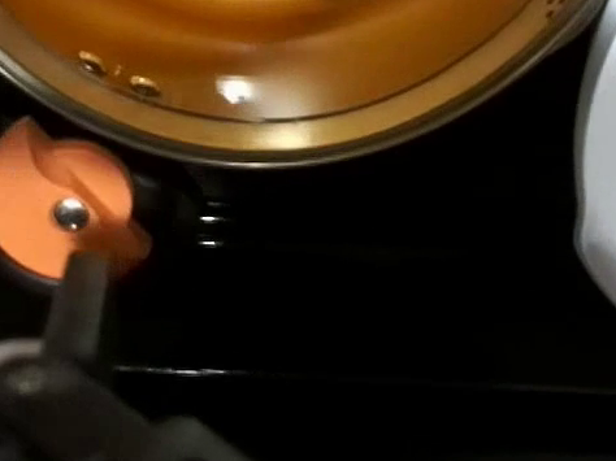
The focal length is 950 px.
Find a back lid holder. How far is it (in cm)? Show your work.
Position in the image: (39, 196)
Opposite edges: (36, 277), (91, 142)
Span in the image = sqrt((91 - 36)^2 + (277 - 142)^2) = 146 px
Physical span ≈ 5.1 cm
Distance = focal length * physical span / span in the image = 950 * 5.1 / 146 = 33.2 cm
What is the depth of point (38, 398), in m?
0.11
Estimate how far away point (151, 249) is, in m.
0.33
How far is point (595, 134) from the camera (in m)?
0.33
